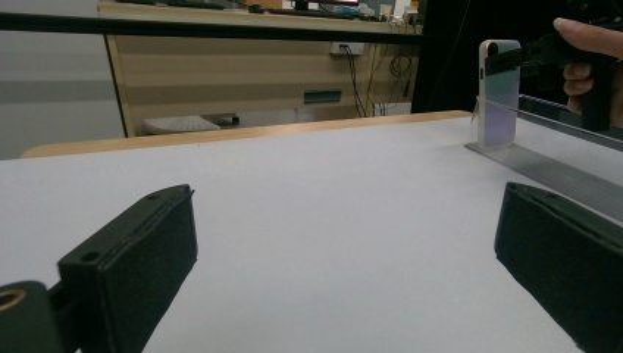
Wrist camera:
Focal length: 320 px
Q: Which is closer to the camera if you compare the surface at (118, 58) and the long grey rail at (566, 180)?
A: The long grey rail at (566, 180) is closer to the camera.
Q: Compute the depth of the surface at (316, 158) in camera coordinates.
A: About 39.4 cm from the camera.
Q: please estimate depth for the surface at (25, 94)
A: Around 109.5 cm.
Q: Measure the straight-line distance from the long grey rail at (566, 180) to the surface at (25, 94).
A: Close to 150.1 cm.
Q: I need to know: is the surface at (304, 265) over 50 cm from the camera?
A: no
